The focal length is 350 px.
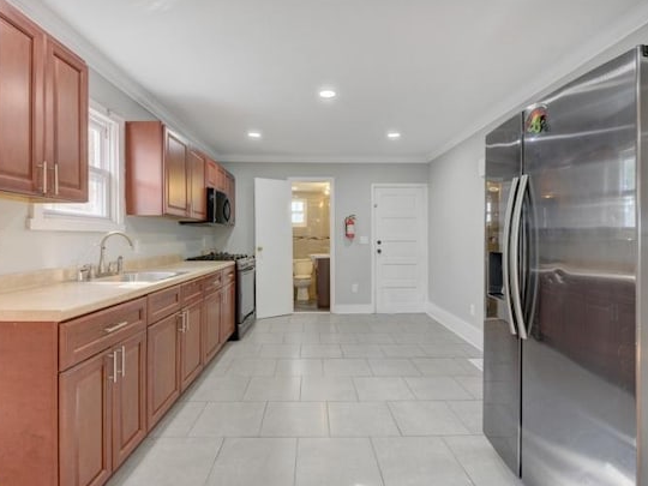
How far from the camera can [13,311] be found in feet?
4.14

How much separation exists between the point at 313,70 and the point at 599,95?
6.22 ft

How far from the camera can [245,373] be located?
309 centimetres

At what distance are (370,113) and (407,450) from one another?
294cm

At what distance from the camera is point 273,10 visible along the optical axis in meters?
1.95

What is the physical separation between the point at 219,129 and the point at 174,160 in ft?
3.58

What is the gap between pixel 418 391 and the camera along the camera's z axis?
109 inches

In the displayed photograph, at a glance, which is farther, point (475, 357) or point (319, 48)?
point (475, 357)

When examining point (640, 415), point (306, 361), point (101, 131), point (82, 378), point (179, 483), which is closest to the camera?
point (640, 415)

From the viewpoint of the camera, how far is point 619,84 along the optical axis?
46.7 inches

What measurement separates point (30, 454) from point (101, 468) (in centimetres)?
37

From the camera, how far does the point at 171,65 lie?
2.56m

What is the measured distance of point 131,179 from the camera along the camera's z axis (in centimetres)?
290

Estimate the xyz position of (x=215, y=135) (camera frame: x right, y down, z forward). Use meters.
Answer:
(-1.35, -1.33, 4.30)

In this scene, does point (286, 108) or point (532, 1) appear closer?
point (532, 1)

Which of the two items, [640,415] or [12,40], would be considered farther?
[12,40]

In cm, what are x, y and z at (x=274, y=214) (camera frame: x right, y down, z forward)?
(-74, -43, 518)

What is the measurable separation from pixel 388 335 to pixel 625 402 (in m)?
3.24

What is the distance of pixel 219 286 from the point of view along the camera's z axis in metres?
3.46

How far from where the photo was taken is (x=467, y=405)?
257cm

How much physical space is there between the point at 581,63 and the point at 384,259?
140 inches

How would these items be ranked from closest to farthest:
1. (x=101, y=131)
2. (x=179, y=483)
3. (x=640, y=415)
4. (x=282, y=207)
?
(x=640, y=415) < (x=179, y=483) < (x=101, y=131) < (x=282, y=207)

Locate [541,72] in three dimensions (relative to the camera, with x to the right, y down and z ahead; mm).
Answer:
(1654, -1299, 2752)
